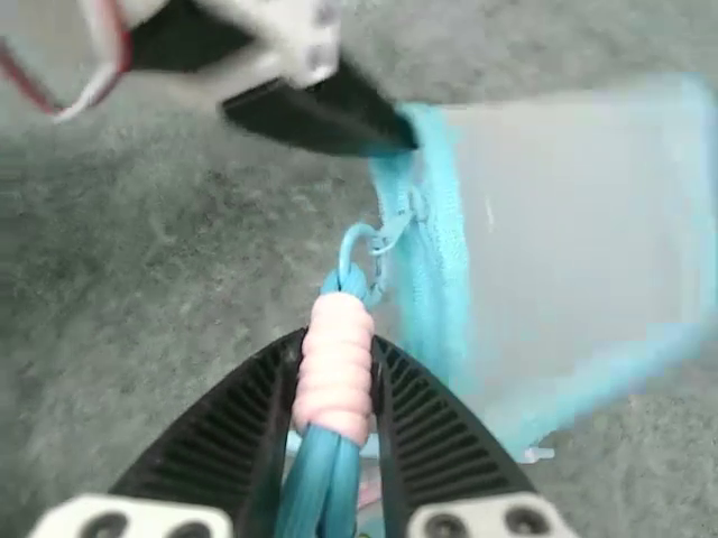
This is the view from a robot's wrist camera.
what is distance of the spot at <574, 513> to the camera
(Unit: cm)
26.9 centimeters.
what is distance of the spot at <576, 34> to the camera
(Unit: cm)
27.9 centimeters.
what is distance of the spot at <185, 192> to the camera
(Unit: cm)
22.9 centimeters.
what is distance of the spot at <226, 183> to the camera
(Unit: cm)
23.3 centimeters.
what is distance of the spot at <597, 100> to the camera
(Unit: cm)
28.0 centimeters.
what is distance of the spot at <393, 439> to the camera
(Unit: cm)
9.6 centimeters.
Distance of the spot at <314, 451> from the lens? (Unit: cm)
10.8 centimeters.
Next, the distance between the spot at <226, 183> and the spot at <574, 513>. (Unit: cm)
24.6 centimeters.
